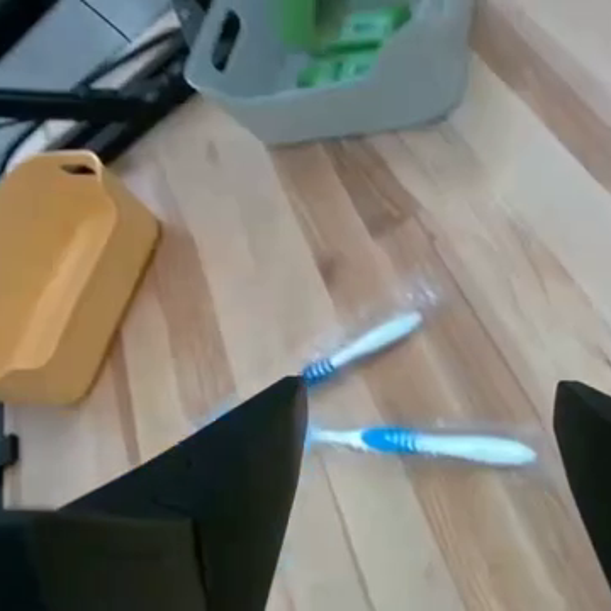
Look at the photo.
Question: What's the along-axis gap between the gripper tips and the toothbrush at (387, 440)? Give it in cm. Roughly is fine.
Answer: Approximately 16 centimetres.

